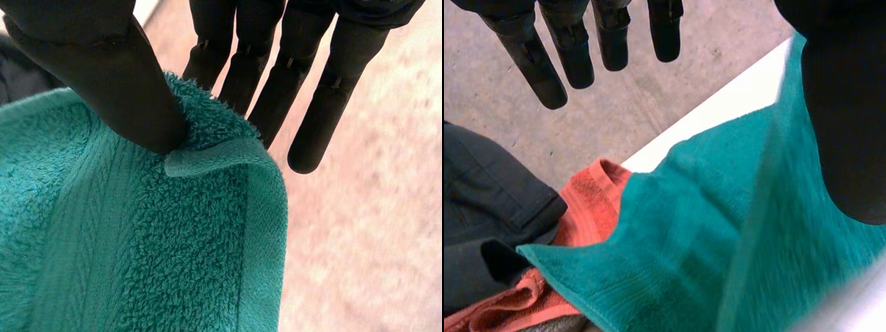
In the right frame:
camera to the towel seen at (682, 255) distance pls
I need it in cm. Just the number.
27.4
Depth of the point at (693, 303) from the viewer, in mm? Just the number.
228
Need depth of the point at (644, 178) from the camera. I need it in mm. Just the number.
374
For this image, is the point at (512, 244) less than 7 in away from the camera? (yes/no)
No
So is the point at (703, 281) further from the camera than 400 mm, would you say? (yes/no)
No
